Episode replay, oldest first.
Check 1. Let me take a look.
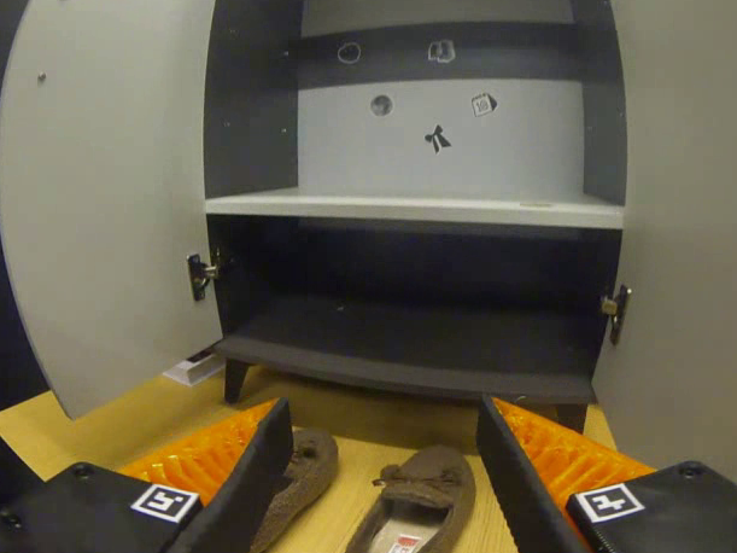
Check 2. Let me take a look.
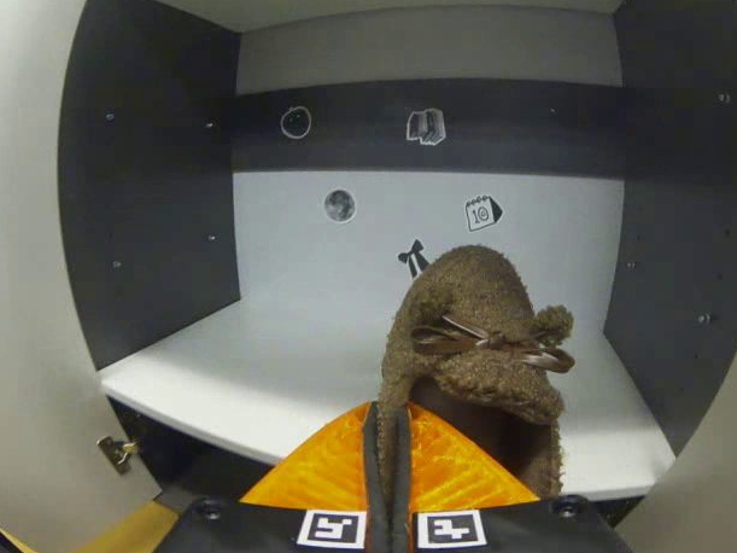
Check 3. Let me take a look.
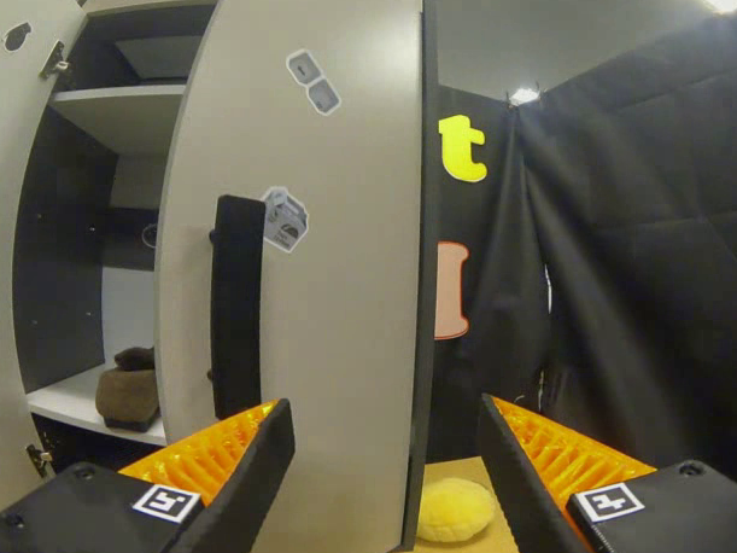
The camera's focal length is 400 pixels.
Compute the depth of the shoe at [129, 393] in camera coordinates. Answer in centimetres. 35.1
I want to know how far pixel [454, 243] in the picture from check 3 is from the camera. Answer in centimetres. 108.1
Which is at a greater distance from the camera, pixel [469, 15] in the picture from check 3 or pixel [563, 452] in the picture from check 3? pixel [469, 15] in the picture from check 3
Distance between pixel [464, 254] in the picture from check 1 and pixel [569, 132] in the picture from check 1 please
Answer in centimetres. 28.8
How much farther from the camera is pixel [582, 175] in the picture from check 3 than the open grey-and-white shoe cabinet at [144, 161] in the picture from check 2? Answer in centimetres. 61.7
